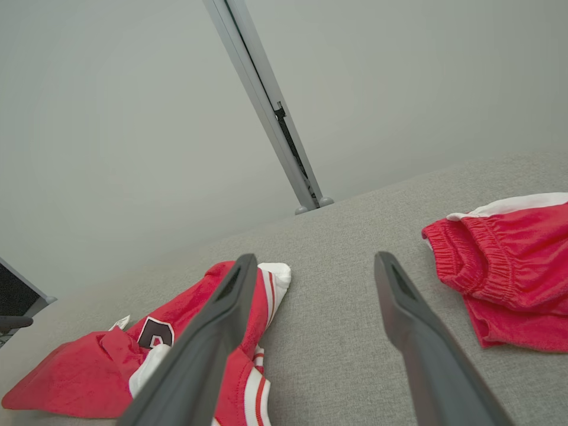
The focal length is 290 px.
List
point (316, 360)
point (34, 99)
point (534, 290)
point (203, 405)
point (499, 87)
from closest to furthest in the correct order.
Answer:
point (203, 405) → point (534, 290) → point (316, 360) → point (499, 87) → point (34, 99)

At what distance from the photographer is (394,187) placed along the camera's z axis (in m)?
0.45

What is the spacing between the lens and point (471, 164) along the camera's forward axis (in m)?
0.42

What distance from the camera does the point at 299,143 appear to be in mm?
709

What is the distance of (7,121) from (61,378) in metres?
0.71

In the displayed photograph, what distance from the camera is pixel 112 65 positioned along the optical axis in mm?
644

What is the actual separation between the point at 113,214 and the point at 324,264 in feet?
2.38

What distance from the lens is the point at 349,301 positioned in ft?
0.91

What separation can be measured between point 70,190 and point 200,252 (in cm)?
53.0

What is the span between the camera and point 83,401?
0.30 meters

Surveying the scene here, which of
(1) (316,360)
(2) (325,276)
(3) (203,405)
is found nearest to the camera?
(3) (203,405)

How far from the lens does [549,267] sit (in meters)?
0.18

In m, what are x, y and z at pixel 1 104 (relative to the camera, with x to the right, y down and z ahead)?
(-0.657, -0.253, 0.704)

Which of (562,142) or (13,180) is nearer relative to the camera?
(562,142)

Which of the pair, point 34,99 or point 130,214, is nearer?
point 34,99

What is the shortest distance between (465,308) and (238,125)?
60.1 cm

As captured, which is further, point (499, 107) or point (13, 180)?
point (13, 180)

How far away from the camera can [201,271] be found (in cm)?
45.5

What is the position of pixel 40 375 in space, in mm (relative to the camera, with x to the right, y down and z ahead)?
(-260, 174, 323)

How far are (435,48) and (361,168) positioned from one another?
299 millimetres

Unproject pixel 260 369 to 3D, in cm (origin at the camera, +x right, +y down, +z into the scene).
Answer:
(-2.0, 13.4, 25.2)

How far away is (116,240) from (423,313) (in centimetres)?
97.7

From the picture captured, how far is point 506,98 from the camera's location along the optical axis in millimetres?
587
